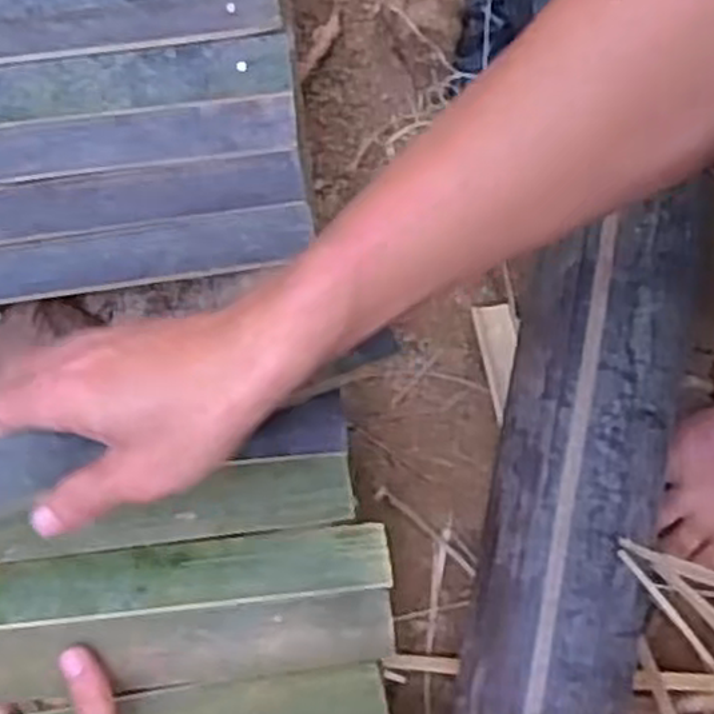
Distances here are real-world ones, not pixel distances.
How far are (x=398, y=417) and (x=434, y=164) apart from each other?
10.72 inches

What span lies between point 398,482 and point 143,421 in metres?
0.24

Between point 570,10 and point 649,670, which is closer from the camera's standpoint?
point 570,10

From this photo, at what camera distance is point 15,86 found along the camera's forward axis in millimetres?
472

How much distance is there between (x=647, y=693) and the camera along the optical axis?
1.907 feet

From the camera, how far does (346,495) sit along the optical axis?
48.1 centimetres

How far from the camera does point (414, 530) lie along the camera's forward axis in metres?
0.57

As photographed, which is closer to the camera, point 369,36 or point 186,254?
point 186,254

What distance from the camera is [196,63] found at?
48.6 cm

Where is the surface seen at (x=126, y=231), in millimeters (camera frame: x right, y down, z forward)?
(-122, -66, 473)

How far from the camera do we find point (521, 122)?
32.7 cm

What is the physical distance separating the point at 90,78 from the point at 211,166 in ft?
0.27

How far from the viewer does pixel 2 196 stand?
0.47 metres

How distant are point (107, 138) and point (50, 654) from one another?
0.26 metres

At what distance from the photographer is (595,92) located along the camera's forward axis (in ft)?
1.06

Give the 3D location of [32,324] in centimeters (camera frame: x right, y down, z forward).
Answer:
(-19.9, -2.0, 54.7)

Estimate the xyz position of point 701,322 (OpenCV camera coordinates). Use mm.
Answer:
(217, -24, 625)

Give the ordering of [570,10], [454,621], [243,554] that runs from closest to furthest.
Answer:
1. [570,10]
2. [243,554]
3. [454,621]

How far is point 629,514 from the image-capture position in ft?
1.60

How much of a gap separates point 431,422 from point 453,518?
59 mm

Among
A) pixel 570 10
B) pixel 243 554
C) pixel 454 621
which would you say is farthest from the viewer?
pixel 454 621

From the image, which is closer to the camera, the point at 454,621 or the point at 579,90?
the point at 579,90

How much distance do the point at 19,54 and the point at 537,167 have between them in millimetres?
299
